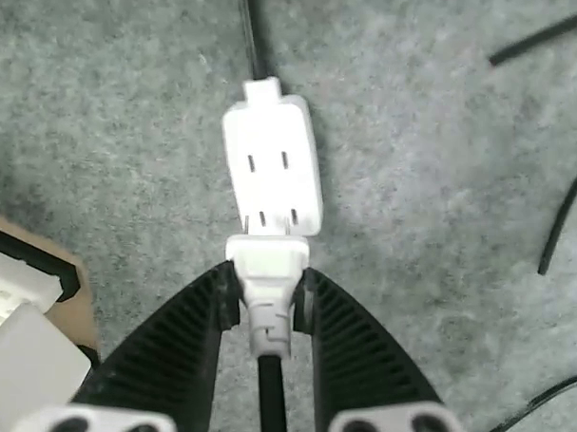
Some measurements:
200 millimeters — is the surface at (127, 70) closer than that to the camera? Yes
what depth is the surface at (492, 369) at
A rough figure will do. 215 millimeters
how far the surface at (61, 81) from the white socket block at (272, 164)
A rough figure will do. 85 millimeters
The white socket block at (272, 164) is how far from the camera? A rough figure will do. 147 millimeters
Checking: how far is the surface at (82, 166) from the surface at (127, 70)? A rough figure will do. 45 millimeters
